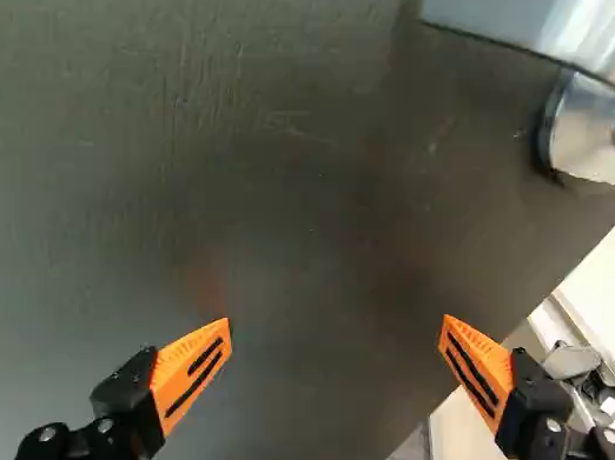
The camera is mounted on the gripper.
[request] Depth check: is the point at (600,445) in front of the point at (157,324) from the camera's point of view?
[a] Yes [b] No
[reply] a
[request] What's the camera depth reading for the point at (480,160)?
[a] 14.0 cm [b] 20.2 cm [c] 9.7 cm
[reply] a
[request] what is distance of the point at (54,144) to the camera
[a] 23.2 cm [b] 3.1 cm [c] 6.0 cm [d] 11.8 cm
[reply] d
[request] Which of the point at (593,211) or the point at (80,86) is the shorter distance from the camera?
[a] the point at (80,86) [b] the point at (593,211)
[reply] a
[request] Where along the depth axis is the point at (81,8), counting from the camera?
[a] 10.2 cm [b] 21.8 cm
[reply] a
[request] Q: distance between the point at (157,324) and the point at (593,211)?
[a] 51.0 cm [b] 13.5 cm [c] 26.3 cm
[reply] c
